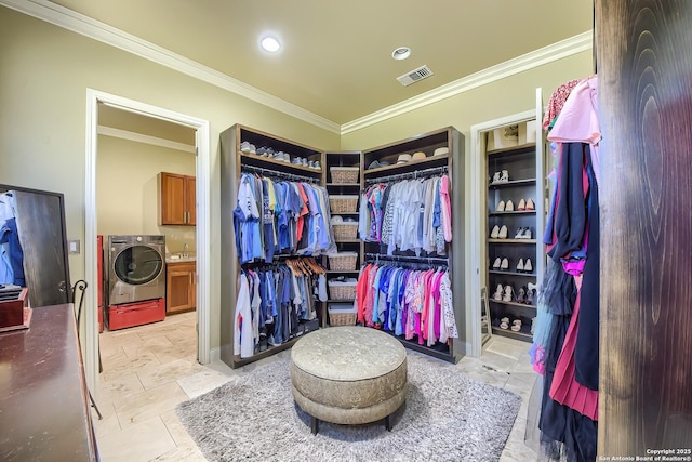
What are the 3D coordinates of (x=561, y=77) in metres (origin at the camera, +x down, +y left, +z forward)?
(-1.32, -1.85, 2.21)

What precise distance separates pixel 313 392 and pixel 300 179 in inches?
91.4

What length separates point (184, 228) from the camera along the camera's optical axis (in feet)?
15.0

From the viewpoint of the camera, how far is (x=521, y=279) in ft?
10.9

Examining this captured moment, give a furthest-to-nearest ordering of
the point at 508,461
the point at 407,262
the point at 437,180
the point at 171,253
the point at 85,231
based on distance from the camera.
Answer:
the point at 171,253 > the point at 407,262 > the point at 437,180 > the point at 85,231 > the point at 508,461

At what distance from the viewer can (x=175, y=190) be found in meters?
4.24

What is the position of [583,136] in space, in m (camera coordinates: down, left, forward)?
(-0.36, -0.90, 0.98)

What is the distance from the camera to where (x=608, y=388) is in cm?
58

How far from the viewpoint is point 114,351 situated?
2789mm

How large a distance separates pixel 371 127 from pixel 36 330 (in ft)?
11.4

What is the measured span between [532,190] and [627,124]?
10.3 feet

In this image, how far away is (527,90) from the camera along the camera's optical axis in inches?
93.3

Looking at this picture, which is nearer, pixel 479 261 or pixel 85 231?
pixel 85 231

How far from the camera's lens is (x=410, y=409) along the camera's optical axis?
1.84 metres

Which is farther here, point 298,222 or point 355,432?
point 298,222

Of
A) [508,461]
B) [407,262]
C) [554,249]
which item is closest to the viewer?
[554,249]

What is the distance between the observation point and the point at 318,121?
11.6ft

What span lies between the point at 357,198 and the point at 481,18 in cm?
199

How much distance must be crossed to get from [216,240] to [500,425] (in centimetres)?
276

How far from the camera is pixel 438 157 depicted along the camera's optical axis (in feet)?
8.70

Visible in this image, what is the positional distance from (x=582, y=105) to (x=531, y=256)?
9.10 ft

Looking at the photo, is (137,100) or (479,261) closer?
(137,100)

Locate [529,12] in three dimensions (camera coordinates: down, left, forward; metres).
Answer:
(-1.55, -1.30, 1.83)
